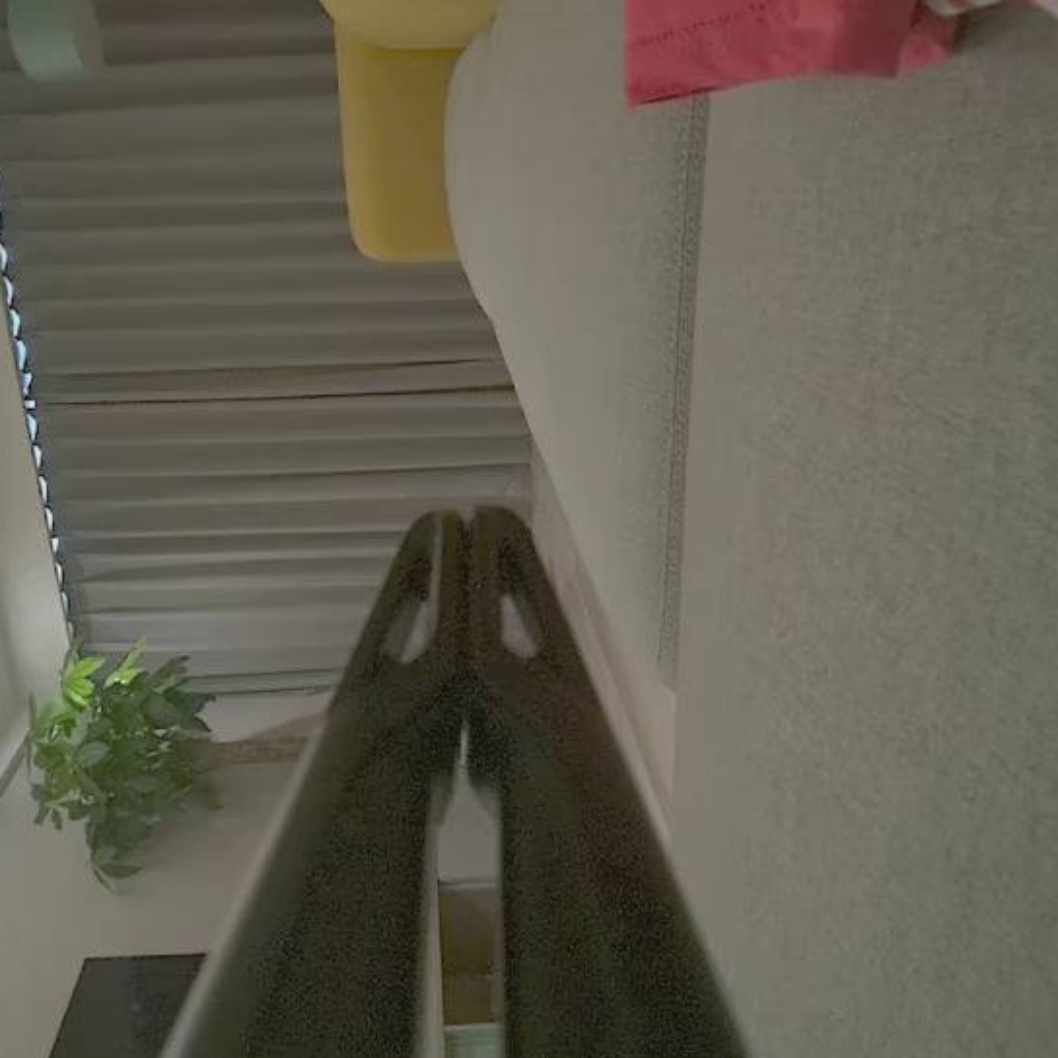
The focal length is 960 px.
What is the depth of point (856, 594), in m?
0.23
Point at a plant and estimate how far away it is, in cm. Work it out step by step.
Pixel: (115, 738)
Opposite edges: (111, 672), (130, 873)
Size in the image = √((130 − 111)² + (873 − 672)²) = 202 px
Real size ≈ 72.0 cm
Depth = focal length × real size / size in the image = 960 × 72.0 / 202 = 342.2 cm
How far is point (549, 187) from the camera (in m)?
0.79
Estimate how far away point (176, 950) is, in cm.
295.9
